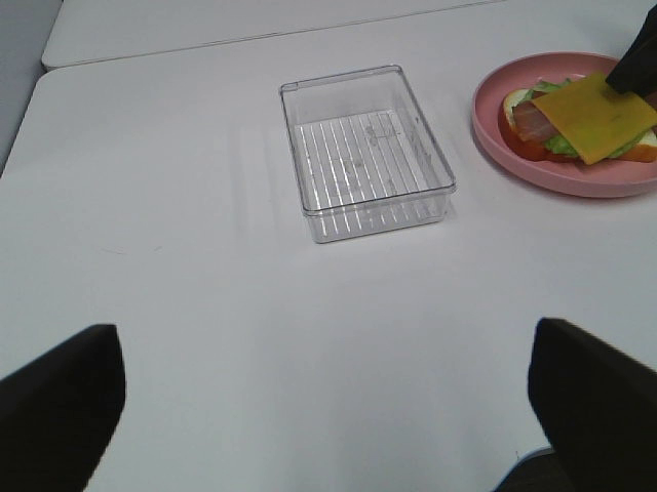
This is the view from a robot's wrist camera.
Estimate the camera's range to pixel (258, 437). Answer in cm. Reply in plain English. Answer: Its depth is about 35.2 centimetres.
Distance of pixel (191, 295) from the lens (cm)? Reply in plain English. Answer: I'd say 43.4 centimetres.
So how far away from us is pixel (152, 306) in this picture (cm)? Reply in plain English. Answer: Depth: 42.9 centimetres.
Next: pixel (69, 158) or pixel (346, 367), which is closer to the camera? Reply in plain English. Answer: Going with pixel (346, 367).
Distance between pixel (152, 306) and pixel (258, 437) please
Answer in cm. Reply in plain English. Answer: Estimated: 14.7 centimetres.
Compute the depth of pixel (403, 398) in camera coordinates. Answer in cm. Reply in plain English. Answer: 36.2 centimetres, roughly.
